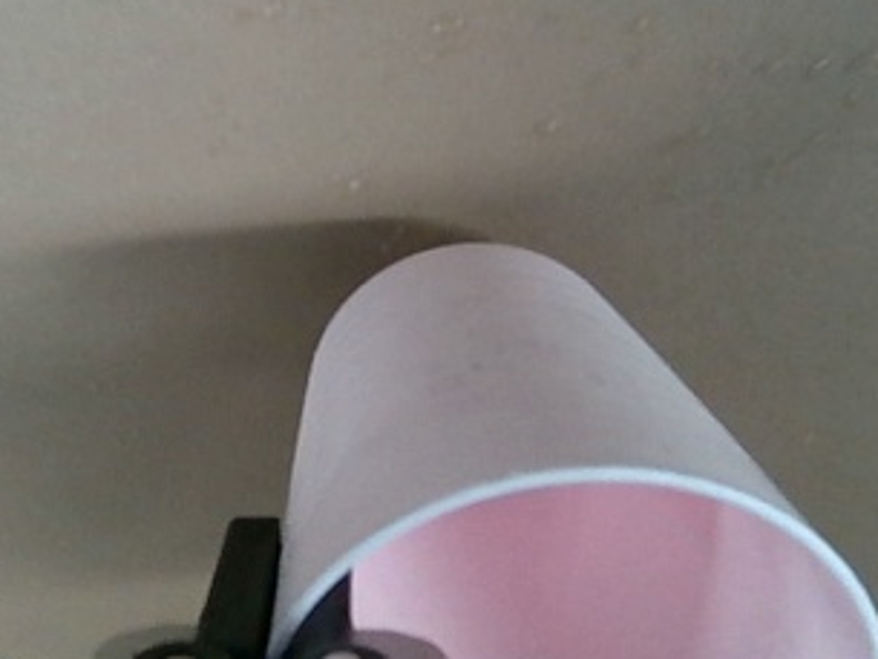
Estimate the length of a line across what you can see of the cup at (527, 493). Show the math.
Real size ≈ 8.3 cm
Endpoints: (300, 426), (868, 594)
Size in pixels = √((868 − 300)² + (594 − 426)²) = 592 px
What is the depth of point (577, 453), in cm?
13.0
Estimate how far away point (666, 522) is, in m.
0.197
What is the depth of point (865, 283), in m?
0.221
